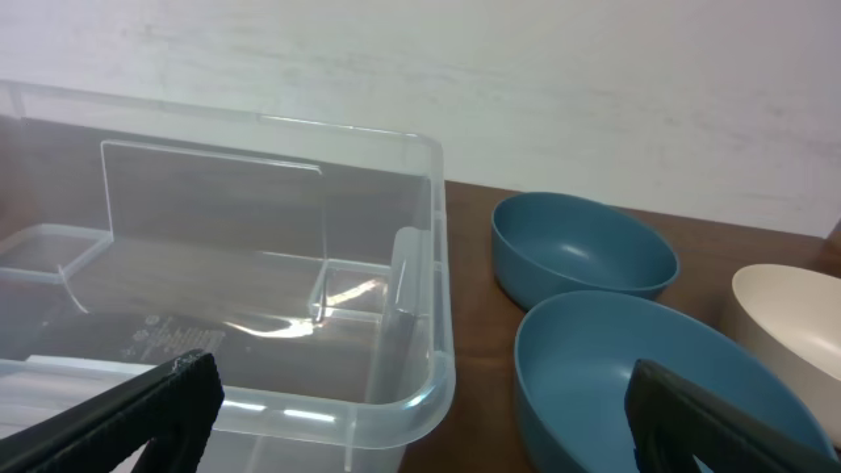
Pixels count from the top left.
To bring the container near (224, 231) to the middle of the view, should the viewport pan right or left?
Left
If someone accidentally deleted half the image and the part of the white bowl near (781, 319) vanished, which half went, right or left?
Right
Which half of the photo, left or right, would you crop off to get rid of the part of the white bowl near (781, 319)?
Right
